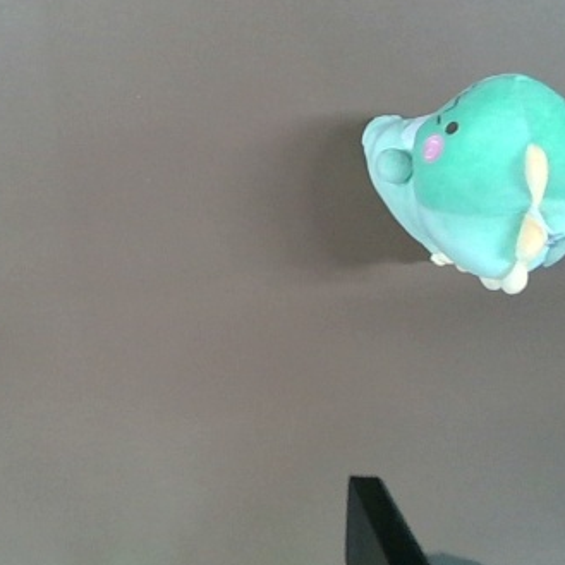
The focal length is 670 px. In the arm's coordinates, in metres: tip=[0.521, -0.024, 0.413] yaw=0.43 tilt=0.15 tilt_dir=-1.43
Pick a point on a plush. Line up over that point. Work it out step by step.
Plush: pixel (485, 177)
Going straight down, the gripper lands at: (204, 194)
Gap right in the picture ≈ 0.163 m
Gap up in the picture ≈ 0.041 m
Picture right, in the arm's axes = (cos(yaw), sin(yaw)) = (cos(0.43), sin(0.43)) = (0.909, 0.417)
Picture up, in the arm's axes = (-sin(yaw), cos(yaw)) = (-0.417, 0.909)
Move = gap right * picture right + gap up * picture up = 0.163 * (0.909, 0.417) + 0.041 * (-0.417, 0.909) = (0.131, 0.105) m
New position = tip + move = (0.521, -0.024) + (0.131, 0.105) = (0.652, 0.081) m
Length of the move = sqrt(0.131^2 + 0.105^2) = 0.168 m
Already lined up (within 0.02 m)? 0.168 >= 0.02, so no
